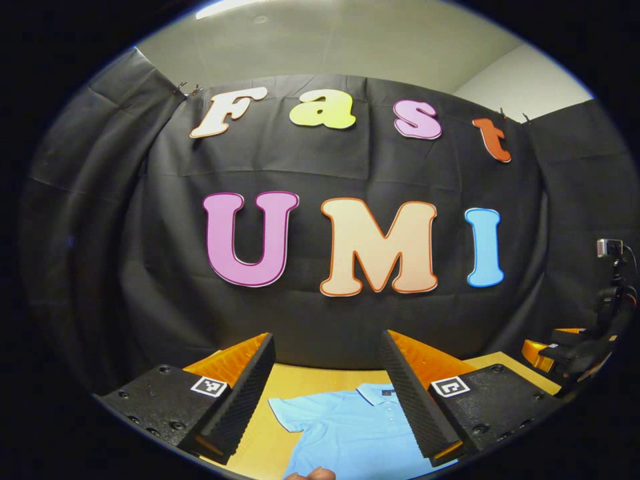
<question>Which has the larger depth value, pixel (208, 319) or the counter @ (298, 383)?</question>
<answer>pixel (208, 319)</answer>
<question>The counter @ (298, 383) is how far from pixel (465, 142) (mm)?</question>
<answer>about 1076 millimeters</answer>
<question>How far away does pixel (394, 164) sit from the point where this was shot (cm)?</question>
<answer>about 59.8 centimeters</answer>
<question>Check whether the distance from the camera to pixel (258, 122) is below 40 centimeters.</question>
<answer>no</answer>
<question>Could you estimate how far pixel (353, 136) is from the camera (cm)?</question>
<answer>about 63.3 centimeters</answer>
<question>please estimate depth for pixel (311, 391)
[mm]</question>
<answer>about 441 millimeters</answer>
